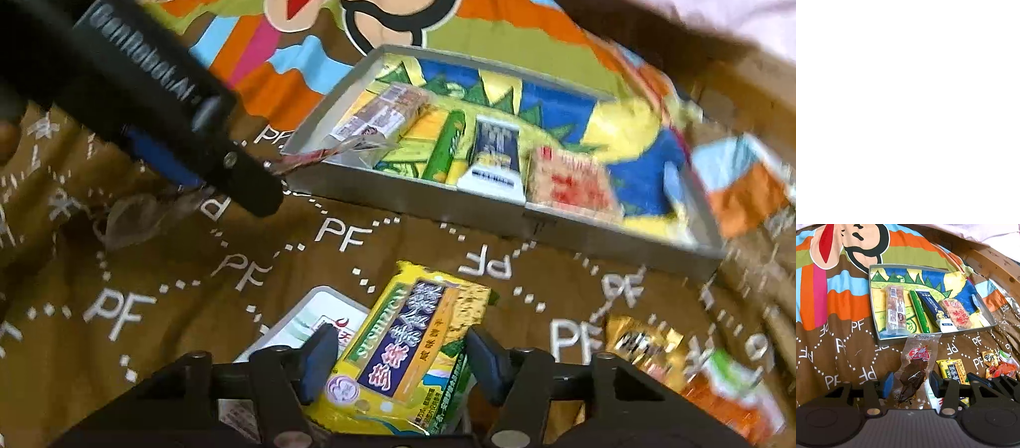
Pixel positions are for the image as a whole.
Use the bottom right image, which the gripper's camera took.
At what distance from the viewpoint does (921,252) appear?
1.298 feet

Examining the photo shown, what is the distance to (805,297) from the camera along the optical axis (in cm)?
21.7

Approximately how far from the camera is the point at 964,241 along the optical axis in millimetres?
533

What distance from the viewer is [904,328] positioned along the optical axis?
9.52 inches

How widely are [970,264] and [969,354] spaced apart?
1.877 ft

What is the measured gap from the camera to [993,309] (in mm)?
391

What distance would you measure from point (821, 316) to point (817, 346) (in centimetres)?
6.8

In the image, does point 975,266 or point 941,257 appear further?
point 975,266

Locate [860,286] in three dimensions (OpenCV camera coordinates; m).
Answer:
(-0.119, -0.126, 0.291)

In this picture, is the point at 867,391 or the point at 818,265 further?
the point at 818,265

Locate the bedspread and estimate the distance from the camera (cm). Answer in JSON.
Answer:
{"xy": [823, 344], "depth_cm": 19.3}

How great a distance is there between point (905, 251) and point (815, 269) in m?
0.297

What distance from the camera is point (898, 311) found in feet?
0.846

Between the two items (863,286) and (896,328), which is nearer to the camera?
(896,328)

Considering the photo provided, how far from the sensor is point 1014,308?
35.0 cm

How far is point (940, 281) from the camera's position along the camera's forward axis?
412 mm

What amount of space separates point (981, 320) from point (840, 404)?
0.415 metres

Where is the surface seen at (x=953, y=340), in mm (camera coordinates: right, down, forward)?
(108, 10, 290)
